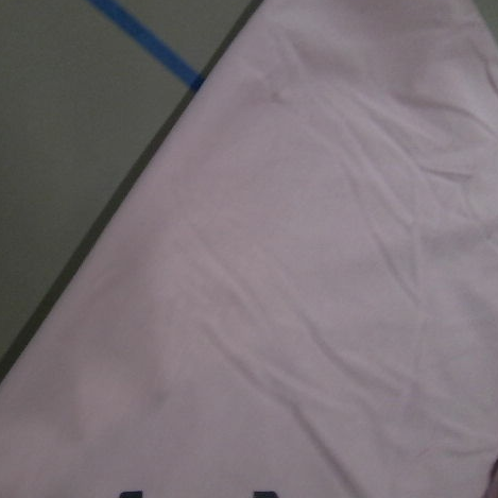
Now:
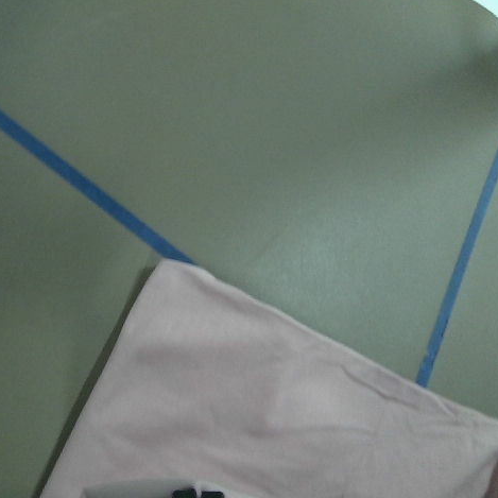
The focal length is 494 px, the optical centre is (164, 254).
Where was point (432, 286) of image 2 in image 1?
out of view
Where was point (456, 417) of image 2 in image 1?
out of view
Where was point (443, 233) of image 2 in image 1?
out of view
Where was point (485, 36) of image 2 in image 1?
out of view
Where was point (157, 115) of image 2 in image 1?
out of view
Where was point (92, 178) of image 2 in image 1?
out of view
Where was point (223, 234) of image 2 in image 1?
out of view
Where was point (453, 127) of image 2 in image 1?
out of view
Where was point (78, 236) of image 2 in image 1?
out of view
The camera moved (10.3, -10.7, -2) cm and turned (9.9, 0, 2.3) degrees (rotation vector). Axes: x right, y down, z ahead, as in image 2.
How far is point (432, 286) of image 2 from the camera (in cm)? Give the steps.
In image 1: out of view, so can't triangulate
Depth ≈ 35.5 cm
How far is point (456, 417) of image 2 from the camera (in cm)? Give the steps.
In image 1: out of view, so can't triangulate
Depth ≈ 32.7 cm
